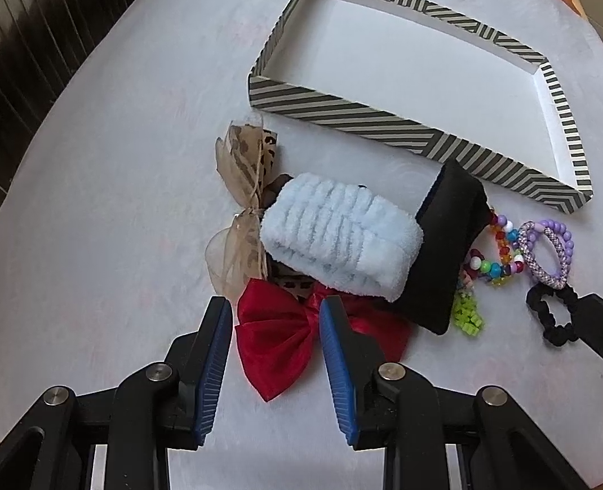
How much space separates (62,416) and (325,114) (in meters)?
0.25

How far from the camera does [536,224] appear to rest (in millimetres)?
247

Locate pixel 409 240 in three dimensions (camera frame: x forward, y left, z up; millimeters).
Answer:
(174, -56, 2)

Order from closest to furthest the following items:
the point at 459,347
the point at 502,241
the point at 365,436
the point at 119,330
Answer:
the point at 365,436 → the point at 119,330 → the point at 459,347 → the point at 502,241

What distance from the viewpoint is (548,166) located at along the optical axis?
292 millimetres

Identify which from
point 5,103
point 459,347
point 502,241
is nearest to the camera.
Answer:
point 459,347

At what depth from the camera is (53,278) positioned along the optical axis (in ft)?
0.65

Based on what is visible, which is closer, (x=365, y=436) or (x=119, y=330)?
(x=365, y=436)

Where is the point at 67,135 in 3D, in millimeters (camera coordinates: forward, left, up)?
(237, 200, 91)

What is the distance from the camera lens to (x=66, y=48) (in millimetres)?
337

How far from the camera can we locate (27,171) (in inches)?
8.66

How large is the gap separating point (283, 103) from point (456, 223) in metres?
0.16

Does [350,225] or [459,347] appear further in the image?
[459,347]

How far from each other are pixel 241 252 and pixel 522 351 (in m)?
0.22

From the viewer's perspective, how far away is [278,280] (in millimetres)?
208

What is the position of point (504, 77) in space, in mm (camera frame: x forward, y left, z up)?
(335, -253, 197)

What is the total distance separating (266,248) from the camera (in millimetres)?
188

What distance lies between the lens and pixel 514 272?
0.741ft

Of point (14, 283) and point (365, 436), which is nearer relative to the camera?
point (365, 436)

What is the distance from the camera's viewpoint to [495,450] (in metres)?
0.05

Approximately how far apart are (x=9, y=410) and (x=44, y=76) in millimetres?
396

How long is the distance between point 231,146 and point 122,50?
0.677 ft

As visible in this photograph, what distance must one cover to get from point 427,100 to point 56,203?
1.106ft
